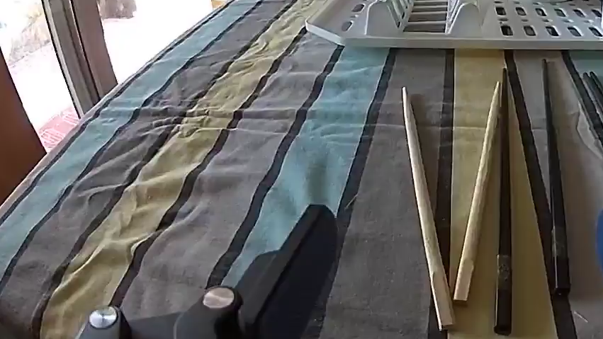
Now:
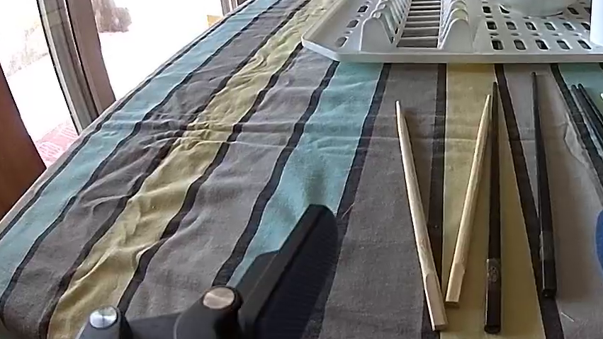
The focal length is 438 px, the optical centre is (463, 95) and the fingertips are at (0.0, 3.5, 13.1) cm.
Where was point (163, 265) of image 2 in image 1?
[158, 257]
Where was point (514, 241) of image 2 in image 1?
[525, 236]
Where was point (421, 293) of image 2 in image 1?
[428, 291]
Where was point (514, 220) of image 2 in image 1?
[525, 214]
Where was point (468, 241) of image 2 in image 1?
[477, 236]
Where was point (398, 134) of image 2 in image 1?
[405, 122]
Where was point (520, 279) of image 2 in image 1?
[531, 277]
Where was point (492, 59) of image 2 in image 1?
[501, 44]
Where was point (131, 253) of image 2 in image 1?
[126, 245]
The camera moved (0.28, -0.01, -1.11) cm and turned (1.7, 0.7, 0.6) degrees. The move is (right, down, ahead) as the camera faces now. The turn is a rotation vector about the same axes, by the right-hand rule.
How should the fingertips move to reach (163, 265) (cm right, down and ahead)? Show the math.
In image 1: (158, 257)
Lens distortion: too large to triangulate
Estimated depth ≈ 17.5 cm
Right of the camera ≈ -15.6 cm
Down from the camera ≈ 8.8 cm
Offset = (right, down, depth) - fingertips = (-15.6, 8.8, 17.5) - (0.0, 3.5, 13.1) = (-15.6, 5.3, 4.4) cm
If I closed now, would that point be between the fingertips? no
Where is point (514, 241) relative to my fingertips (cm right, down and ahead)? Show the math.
In image 1: (525, 236)
Lens distortion: small
With the camera's turn undone = (525, 236) rotated by (-1.7, -0.7, -0.6) degrees = (522, 250)
Disparity in y = 250 - 241 = 9 px, too small to triangulate
Estimated depth ≈ 21.3 cm
Right of the camera ≈ 2.6 cm
Down from the camera ≈ 7.5 cm
Offset = (right, down, depth) - fingertips = (2.6, 7.5, 21.3) - (0.0, 3.5, 13.1) = (2.6, 4.0, 8.2) cm
If I closed now, would that point be between the fingertips? no
